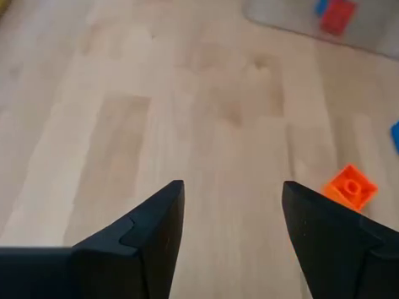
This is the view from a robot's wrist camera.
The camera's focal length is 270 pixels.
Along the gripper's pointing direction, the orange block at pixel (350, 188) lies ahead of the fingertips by 11.1 centimeters.
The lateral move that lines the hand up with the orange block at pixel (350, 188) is 11.1 centimeters to the right.
